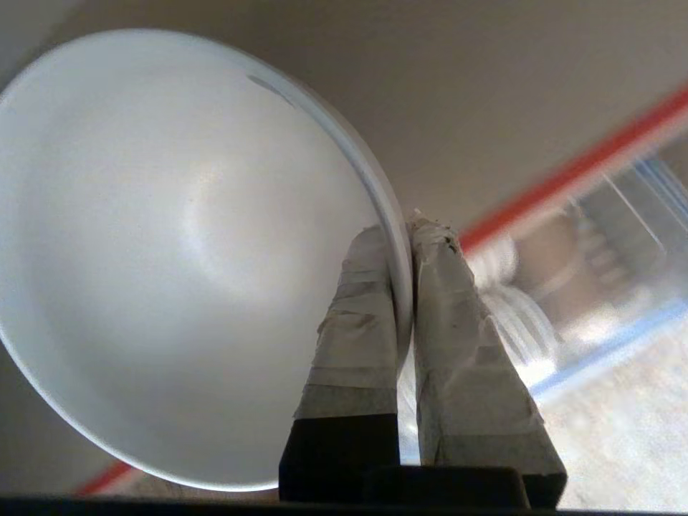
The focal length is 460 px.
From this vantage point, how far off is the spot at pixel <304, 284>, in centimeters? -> 16.2 centimeters
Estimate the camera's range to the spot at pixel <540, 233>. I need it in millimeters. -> 393 millimeters
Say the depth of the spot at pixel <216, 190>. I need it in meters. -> 0.159 meters
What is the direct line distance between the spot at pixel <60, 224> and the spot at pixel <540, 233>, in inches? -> 14.1 inches
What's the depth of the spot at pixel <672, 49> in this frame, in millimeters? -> 161 millimeters
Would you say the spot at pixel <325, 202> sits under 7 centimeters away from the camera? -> no
